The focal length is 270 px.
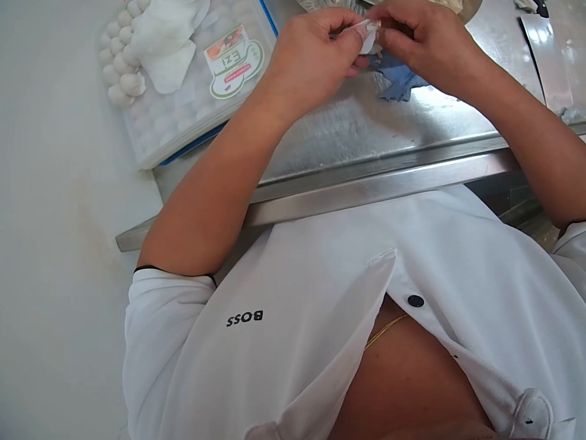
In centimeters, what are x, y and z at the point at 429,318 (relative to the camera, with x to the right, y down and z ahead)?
(8.1, 6.2, 13.9)

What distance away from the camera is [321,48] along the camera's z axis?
6.86 inches

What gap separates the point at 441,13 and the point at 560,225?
251 millimetres

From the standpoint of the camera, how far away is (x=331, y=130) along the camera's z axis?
396 mm

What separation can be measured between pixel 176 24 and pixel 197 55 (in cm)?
6.1

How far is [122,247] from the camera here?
0.383 metres

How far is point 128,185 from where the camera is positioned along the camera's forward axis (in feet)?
1.281

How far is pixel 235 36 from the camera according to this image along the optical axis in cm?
29.3

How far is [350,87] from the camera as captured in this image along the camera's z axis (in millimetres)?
365

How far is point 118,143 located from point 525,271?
0.557 meters

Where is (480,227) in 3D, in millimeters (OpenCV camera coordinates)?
(162, 9, 190)

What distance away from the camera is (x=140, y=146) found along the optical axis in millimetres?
385

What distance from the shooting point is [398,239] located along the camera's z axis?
202mm

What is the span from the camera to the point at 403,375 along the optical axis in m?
0.129

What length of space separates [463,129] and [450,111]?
0.039 metres

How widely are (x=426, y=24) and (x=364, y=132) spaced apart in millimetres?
237

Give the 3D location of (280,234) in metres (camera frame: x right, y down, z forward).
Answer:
(-0.013, 0.016, 0.285)
